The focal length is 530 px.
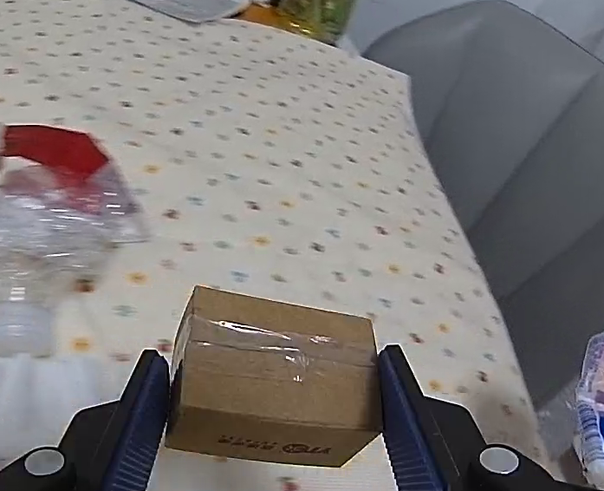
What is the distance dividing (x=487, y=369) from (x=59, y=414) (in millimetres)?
234

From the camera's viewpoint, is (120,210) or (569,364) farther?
(569,364)

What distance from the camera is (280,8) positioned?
0.623m

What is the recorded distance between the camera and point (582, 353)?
49.9cm

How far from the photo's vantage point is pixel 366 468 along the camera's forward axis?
0.220 m

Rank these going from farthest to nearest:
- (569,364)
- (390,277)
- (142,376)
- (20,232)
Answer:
(569,364)
(390,277)
(20,232)
(142,376)

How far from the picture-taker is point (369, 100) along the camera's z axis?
532mm

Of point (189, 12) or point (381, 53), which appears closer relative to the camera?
point (189, 12)

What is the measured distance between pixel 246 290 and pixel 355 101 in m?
0.303

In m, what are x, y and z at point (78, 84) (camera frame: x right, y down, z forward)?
(-0.161, -0.116, 0.350)

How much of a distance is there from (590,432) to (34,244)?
0.228 m

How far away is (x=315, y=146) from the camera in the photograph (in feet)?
1.348

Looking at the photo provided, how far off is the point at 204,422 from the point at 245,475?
4.00 inches

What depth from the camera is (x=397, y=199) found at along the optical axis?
0.402m

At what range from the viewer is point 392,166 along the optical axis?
1.436 ft

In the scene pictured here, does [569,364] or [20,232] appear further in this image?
[569,364]

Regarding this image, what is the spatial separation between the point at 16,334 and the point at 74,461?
0.121m

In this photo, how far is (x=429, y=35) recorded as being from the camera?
649 millimetres

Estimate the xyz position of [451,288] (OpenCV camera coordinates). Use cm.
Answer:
(9.9, 2.9, 34.3)

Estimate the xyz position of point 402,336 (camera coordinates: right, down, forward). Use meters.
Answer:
(0.057, 0.051, 0.293)

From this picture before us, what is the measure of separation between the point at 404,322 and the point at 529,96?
46.3 centimetres

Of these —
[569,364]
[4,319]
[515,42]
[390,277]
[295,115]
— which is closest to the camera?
[4,319]

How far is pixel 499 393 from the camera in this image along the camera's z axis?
0.287m
